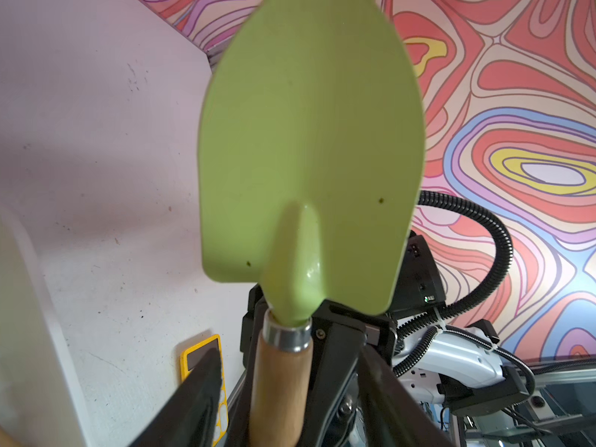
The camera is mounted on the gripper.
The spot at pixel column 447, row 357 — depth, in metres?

0.341 metres

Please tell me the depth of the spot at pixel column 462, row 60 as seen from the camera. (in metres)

0.592 metres

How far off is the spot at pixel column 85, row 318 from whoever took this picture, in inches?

9.9 inches

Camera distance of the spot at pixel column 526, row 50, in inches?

22.1 inches

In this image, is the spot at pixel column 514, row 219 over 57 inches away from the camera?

no

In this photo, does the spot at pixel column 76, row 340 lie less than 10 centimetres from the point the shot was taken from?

no

